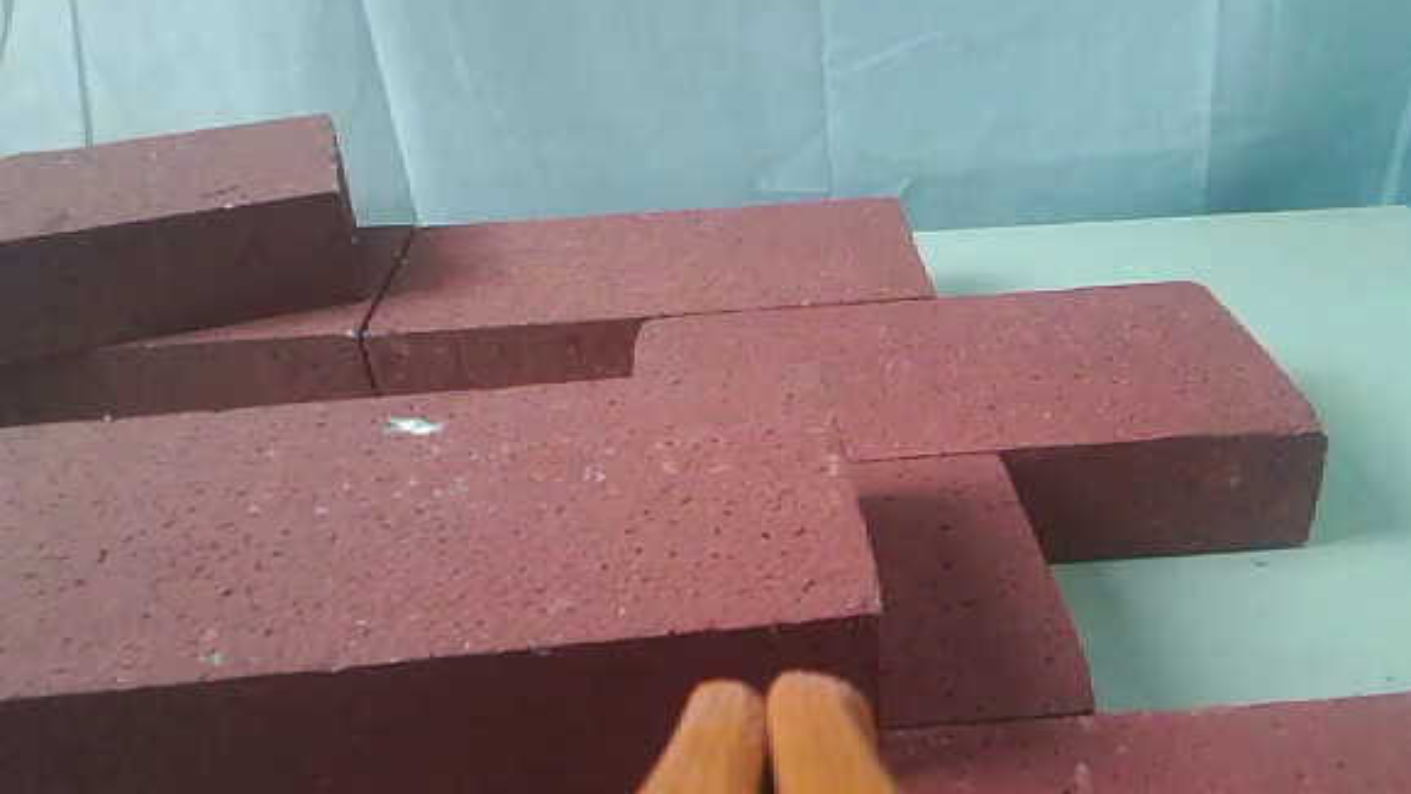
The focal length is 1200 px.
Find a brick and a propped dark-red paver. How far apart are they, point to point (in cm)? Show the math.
Brick: pixel (533, 299), depth ~ 51.5 cm
Propped dark-red paver: pixel (430, 609), depth ~ 26.4 cm
Offset across the image ~ 10.3 cm
Depth offset = 51.5 - 26.4 = 25.1 cm
Straight-line distance = sqrt(offset across the image**2 + depth offset**2) = sqrt(10.3**2 + 25.1**2) = 27.1 cm
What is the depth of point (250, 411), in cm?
34.4
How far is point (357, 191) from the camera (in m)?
0.726
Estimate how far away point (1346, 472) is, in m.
0.469
